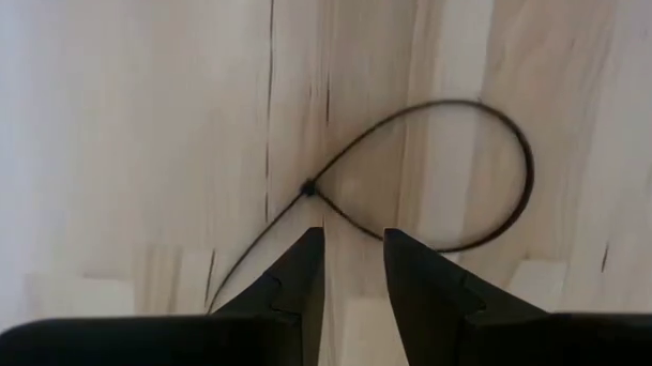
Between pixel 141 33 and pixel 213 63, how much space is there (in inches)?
1.09

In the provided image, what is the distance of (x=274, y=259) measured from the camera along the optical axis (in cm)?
13.6

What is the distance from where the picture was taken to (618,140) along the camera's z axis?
13.0 centimetres

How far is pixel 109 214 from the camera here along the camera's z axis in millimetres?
132

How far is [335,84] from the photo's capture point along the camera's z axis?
127 millimetres

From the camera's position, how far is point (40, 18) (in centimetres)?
12.2

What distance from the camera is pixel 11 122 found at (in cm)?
12.7

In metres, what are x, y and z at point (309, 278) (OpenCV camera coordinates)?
(-0.003, 0.019, 0.070)

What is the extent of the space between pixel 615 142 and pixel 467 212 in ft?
0.201

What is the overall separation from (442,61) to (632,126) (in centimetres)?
7.7

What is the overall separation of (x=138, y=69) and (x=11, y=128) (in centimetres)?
5.3

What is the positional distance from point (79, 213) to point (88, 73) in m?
0.053

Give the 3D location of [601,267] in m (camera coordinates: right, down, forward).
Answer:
(0.112, 0.034, 0.139)

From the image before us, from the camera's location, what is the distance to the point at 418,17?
4.86 inches

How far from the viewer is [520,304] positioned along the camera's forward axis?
0.061 metres

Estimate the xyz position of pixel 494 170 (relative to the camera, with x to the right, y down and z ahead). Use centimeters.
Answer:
(6.4, -0.5, 13.1)

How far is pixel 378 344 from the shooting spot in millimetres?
141

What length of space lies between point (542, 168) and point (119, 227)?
0.164 meters
